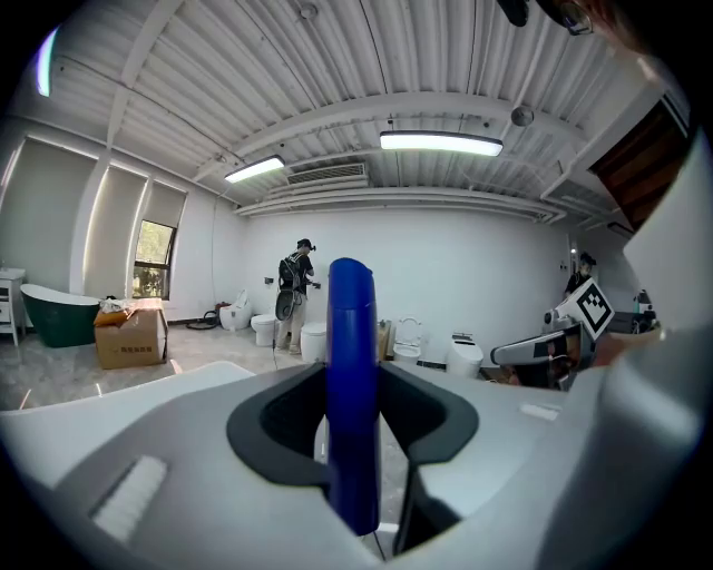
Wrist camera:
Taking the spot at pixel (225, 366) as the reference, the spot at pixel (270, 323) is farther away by 1.64 m.
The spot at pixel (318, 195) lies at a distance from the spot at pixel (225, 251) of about 2.44 m.
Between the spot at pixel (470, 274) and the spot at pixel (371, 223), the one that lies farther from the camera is the spot at pixel (371, 223).
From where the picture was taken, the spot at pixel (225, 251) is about 3.17 m away.
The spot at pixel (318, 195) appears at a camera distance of 2.55 m.
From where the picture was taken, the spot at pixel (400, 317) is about 2.58 m away.
